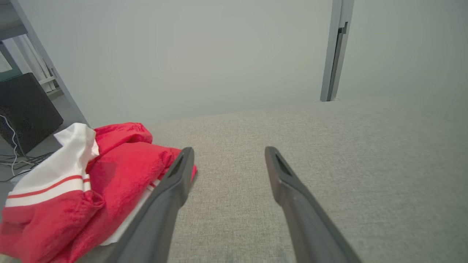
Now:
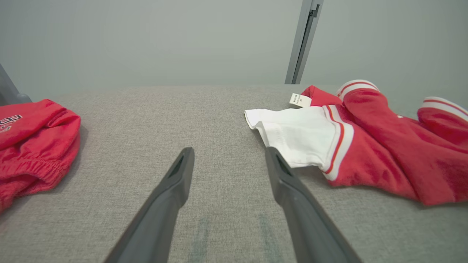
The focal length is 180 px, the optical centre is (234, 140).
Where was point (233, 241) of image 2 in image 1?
hidden
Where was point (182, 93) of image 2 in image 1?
[232, 121]
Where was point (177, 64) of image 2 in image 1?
[218, 92]
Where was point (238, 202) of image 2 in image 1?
hidden
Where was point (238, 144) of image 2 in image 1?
[292, 164]
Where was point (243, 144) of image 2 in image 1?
[296, 164]
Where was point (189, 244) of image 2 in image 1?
[267, 248]
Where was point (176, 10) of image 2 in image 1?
[216, 48]
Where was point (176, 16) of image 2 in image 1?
[216, 54]
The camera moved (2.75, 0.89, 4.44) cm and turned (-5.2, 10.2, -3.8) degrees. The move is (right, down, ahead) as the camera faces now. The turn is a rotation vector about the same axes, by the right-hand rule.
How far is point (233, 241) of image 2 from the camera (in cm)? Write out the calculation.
Match in image 1: hidden, so can't triangulate
Depth ≈ 13.4 cm
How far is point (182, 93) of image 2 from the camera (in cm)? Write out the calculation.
Match in image 1: (232, 121)
Lens distortion: small
Without the rotation = (232, 121) rotated by (5.2, -10.2, 3.8) degrees = (201, 103)
Shift in x = 201 − 182 = 19 px
Pixels from centre = 201 − 234 = -33 px
Depth = (focal length × move right − pixels from centre × move ahead) ÷ shift = (180 × 2.75 − (-33) × 4.44) ÷ 19 = (495 − (-146.52)) ÷ 19 = 641.52 ÷ 19 = 33.8 cm
